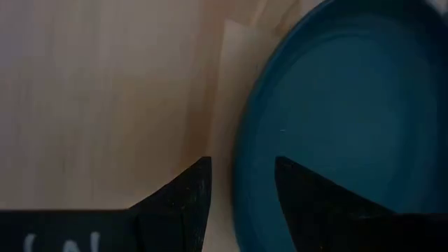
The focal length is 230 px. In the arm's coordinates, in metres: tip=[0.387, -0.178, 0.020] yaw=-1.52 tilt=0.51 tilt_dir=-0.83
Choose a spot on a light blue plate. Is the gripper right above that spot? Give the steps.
Light blue plate: at (347, 111)
Where the gripper would land: (229, 161)
Error right in the image ≈ 0.083 m
Error up in the image ≈ 0.029 m
Image right, in the arm's axes = (cos(yaw), sin(yaw)) = (cos(-1.52), sin(-1.52)) = (0.051, -0.999)
Image up, in the arm's axes = (-sin(yaw), cos(yaw)) = (0.999, 0.051)
Move = error right × image right + error up × image up = 0.083 × (0.051, -0.999) + 0.029 × (0.999, 0.051) = (0.033, -0.081) m
Target = tip + move = (0.387, -0.178) + (0.033, -0.081) = (0.420, -0.259) m
Distance to move = √(0.033² + (-0.081)²) = 0.087 m
Lined up (within 0.02 m)? 0.087 ≥ 0.02, so no
